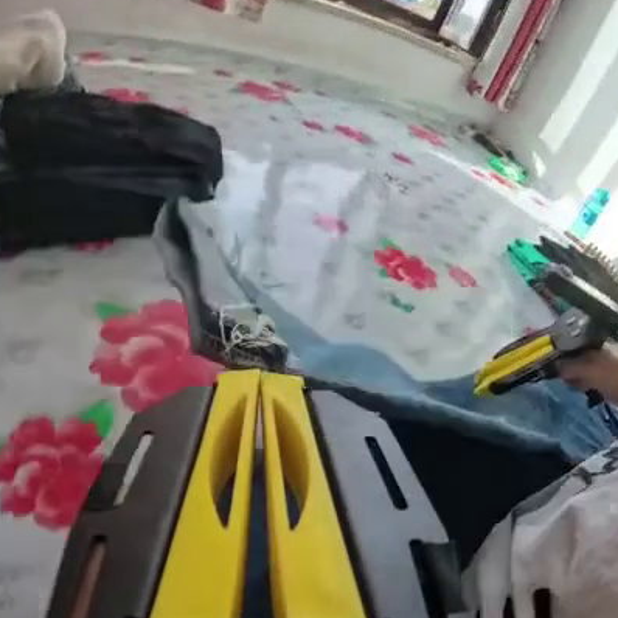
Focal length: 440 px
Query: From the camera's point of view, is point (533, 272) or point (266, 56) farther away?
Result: Point (266, 56).
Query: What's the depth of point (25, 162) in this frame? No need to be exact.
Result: About 51 centimetres.
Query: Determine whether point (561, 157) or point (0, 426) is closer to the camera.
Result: Point (0, 426).
